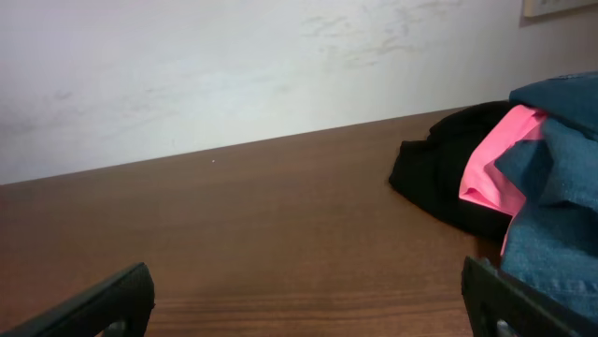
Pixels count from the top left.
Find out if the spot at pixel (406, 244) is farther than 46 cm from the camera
no

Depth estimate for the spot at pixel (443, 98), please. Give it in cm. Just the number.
58.2

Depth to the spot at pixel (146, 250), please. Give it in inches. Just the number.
15.8

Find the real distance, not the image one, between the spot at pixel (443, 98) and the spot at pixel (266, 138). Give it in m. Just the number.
0.358

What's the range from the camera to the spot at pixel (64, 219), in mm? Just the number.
519

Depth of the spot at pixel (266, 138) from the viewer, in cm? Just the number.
64.3

